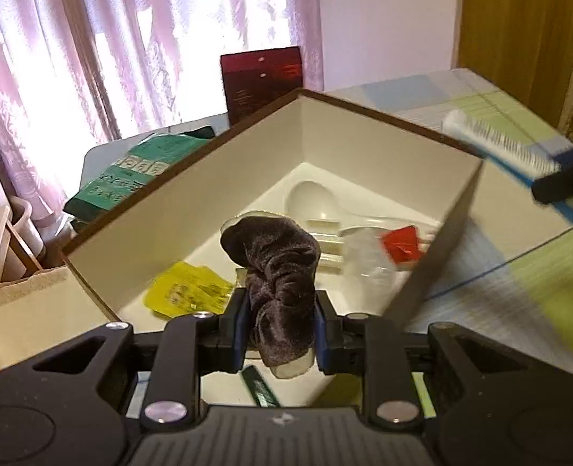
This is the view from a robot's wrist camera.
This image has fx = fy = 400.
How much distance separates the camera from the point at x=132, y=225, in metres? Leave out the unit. 0.36
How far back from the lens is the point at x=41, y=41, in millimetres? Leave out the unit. 1059
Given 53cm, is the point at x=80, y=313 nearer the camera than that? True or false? true
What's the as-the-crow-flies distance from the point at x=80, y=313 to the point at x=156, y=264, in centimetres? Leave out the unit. 11
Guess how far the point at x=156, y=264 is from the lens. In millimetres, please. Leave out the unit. 405
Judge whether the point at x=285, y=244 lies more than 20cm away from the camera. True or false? false
